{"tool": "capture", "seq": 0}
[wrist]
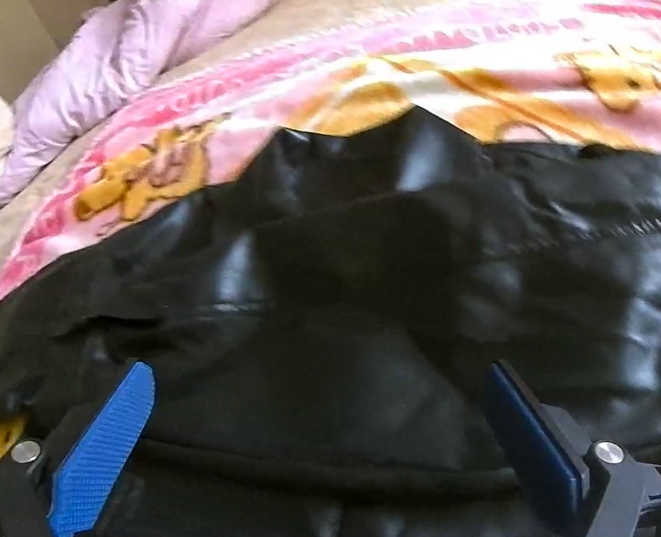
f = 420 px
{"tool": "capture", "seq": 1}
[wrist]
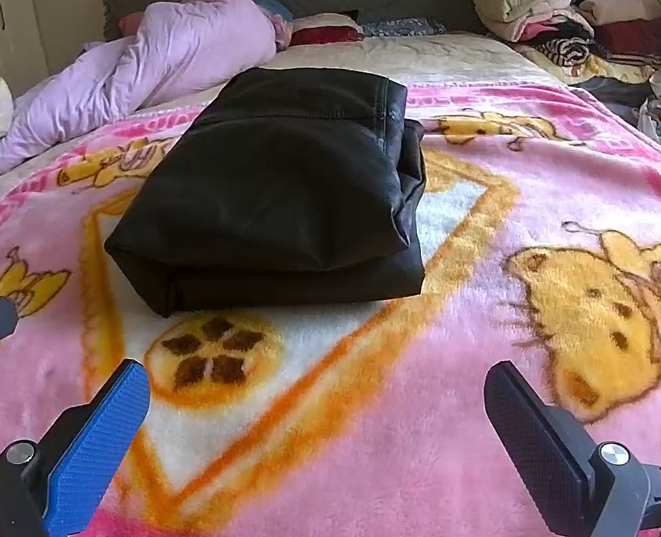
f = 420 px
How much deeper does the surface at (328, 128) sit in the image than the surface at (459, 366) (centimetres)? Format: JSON {"value_cm": 6}
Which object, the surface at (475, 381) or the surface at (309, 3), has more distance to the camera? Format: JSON {"value": "surface at (309, 3)"}
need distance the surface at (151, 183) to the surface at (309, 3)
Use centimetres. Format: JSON {"value_cm": 193}
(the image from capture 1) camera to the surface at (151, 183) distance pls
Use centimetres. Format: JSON {"value_cm": 28}
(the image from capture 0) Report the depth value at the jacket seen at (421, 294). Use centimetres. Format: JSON {"value_cm": 20}
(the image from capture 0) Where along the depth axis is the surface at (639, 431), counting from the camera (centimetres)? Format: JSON {"value_cm": 13}
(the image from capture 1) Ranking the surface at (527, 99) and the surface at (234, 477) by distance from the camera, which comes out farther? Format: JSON {"value": "surface at (527, 99)"}
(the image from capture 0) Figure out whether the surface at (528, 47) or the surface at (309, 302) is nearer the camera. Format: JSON {"value": "surface at (309, 302)"}
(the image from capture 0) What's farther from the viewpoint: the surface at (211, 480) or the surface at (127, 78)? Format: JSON {"value": "surface at (127, 78)"}
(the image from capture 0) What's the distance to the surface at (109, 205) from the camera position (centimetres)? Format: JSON {"value_cm": 43}
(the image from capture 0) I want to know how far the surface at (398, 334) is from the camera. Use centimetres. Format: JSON {"value_cm": 20}
